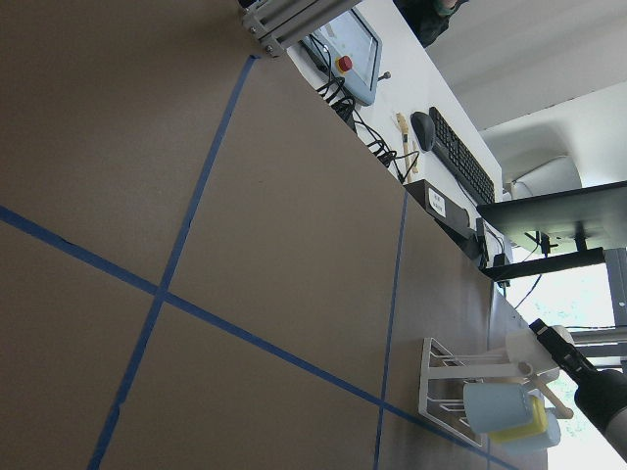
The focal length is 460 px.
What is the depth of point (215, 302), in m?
0.479
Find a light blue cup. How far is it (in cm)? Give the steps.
Pixel: (497, 406)
Edge pixels: (464, 407), (531, 407)
Apparent span = 531 − 464 = 67 px
Actual span ≈ 9.5 cm
Depth = focal length × actual span / apparent span = 460 × 9.5 / 67 = 65.2 cm
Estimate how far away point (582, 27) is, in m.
2.157
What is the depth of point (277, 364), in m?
0.529
